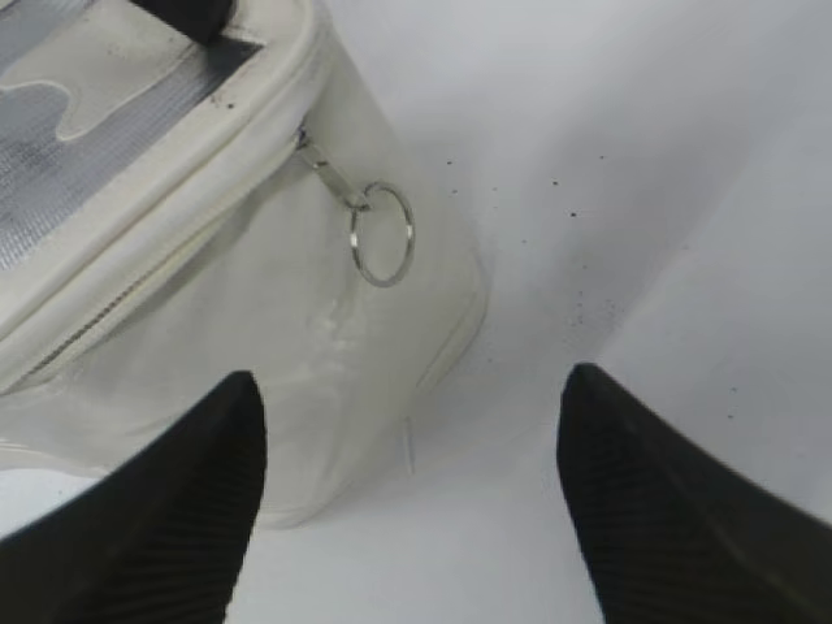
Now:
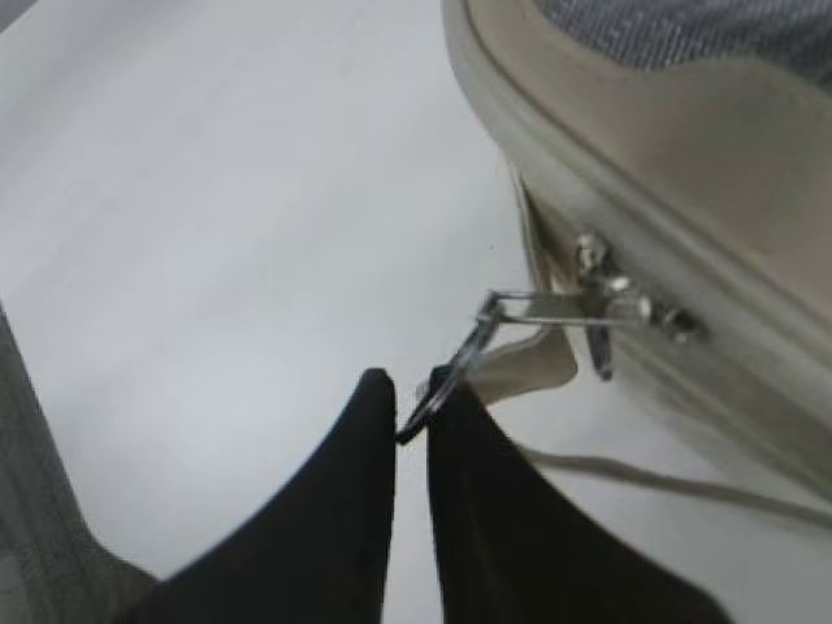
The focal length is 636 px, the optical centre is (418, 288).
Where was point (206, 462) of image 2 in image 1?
out of view
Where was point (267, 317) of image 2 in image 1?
out of view
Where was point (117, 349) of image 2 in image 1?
out of view
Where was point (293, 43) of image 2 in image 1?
out of view
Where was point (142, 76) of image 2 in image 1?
out of view
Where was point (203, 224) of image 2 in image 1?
out of view
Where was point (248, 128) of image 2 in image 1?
out of view
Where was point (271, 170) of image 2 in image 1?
out of view
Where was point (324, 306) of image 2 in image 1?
out of view
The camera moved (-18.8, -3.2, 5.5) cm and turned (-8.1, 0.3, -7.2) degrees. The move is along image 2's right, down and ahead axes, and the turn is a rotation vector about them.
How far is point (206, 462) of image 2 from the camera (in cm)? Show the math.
Match in image 1: out of view, so can't triangulate
Depth ≈ 25.4 cm
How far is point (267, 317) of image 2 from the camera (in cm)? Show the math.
Match in image 1: out of view, so can't triangulate
Depth ≈ 26.8 cm
